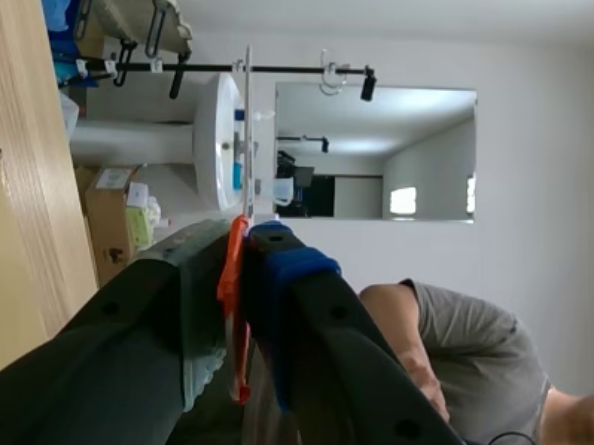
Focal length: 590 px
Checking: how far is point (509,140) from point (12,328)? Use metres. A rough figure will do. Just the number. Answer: 2.5
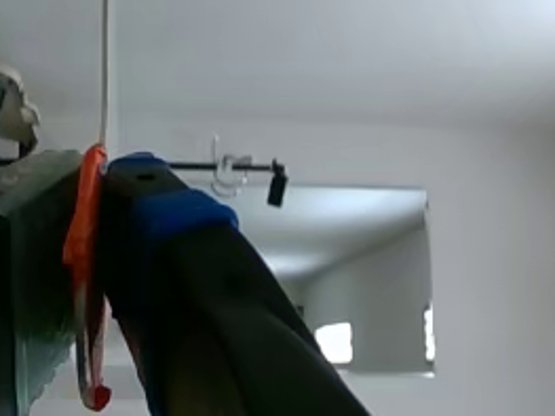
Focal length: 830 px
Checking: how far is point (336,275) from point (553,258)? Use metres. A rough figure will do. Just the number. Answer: 0.6
